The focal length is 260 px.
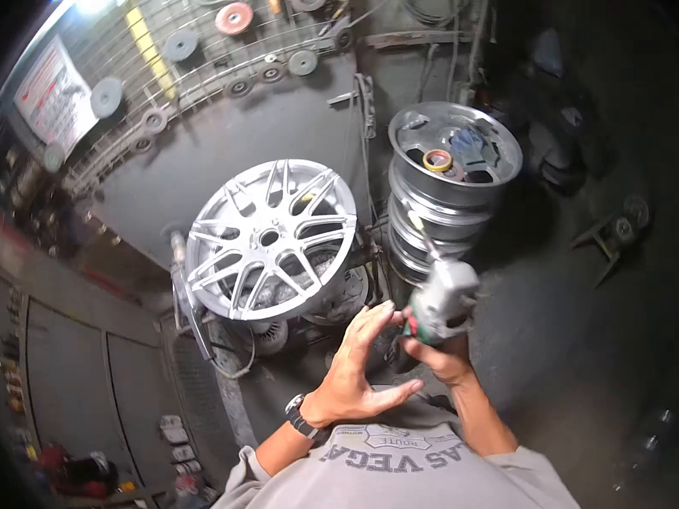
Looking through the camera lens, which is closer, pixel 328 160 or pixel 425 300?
pixel 425 300

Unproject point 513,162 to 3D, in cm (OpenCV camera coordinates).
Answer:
(61.2, -33.4, 72.9)

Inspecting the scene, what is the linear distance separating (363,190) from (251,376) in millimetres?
1182

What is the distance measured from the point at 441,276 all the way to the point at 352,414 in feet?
0.656

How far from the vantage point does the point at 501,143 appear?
0.794m

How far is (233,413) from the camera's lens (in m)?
1.202

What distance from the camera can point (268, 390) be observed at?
127.4cm

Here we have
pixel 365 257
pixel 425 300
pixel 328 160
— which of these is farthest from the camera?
pixel 328 160

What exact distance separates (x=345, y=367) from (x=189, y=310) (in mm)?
662

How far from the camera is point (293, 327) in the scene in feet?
4.309

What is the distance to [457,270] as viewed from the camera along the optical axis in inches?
10.93

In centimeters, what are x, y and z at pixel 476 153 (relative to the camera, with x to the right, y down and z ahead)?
(45.5, -34.2, 73.8)

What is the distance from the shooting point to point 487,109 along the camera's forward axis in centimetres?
113.0

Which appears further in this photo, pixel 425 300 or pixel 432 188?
pixel 432 188

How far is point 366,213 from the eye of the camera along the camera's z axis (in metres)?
1.448

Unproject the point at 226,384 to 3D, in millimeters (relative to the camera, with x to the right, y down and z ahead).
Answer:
(-667, 747, 1269)

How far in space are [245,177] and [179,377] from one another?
51.65 inches

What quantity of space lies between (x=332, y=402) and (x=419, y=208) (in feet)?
2.730

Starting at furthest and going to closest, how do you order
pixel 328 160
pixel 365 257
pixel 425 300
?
pixel 328 160 > pixel 365 257 > pixel 425 300

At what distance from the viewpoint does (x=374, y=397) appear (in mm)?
280

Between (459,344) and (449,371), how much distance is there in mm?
41

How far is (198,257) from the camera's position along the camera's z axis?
29.95 inches
